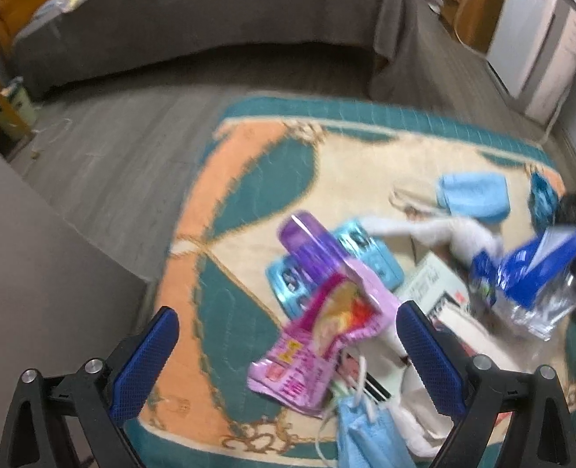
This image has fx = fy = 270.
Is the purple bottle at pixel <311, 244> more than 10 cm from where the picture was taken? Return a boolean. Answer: true
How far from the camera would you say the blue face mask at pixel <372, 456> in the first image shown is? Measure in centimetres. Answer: Close to 11.6 cm.
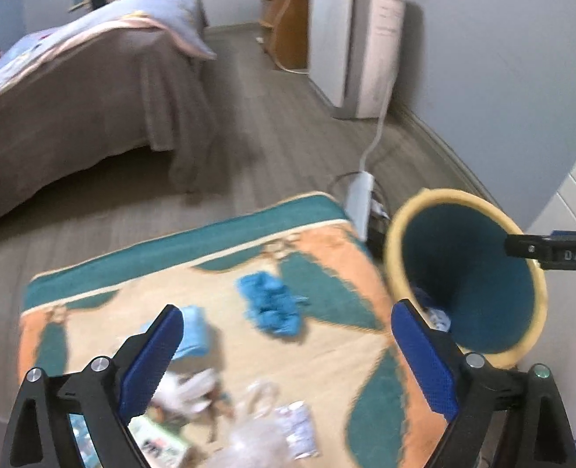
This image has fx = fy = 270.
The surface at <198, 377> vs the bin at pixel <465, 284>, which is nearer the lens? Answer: The surface at <198, 377> is closer to the camera.
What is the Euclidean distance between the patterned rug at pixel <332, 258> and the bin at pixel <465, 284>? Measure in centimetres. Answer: Roughly 30.2 cm in a straight line.
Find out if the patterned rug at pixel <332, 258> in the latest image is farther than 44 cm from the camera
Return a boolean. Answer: false
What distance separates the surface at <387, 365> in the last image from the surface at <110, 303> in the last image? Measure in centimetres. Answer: It's about 32.7 cm.
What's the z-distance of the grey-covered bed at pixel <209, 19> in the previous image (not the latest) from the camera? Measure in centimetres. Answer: About 59.4 cm.
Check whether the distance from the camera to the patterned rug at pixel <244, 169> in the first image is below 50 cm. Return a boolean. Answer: true
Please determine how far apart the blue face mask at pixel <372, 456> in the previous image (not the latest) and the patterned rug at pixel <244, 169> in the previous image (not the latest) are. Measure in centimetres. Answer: approx 26.5 cm
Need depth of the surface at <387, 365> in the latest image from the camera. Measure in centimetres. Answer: Maybe 23.6 cm.
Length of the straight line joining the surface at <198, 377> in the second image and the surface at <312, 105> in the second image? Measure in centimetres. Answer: It comes to 108.7 cm.
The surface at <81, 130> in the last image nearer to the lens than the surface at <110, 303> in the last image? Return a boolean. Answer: false
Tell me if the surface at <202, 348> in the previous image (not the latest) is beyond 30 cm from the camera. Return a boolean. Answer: false
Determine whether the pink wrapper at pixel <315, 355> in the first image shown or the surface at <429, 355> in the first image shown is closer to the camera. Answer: The surface at <429, 355> in the first image shown is closer to the camera.
